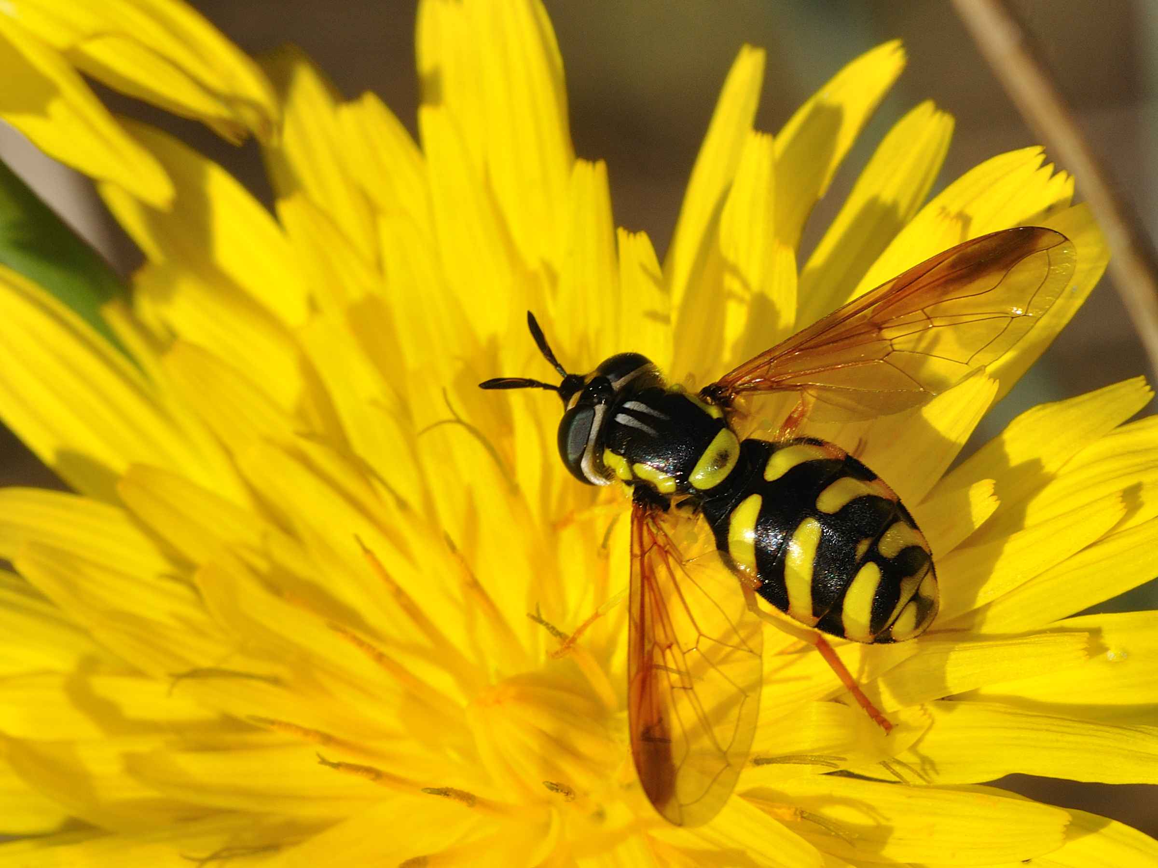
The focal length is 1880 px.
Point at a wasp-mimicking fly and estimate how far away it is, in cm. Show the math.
Pixel: (783, 495)
Endpoints: (635, 759), (1024, 227)
Size in pixels = √((1024 - 635)² + (759 - 227)²) = 659 px
Physical size ≈ 1.9 cm
Distance = focal length · physical size / size in pixels = 1880 · 1.9 / 659 = 5.4 cm
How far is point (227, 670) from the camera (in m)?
0.054
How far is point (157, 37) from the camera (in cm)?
4.9
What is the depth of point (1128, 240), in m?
0.042
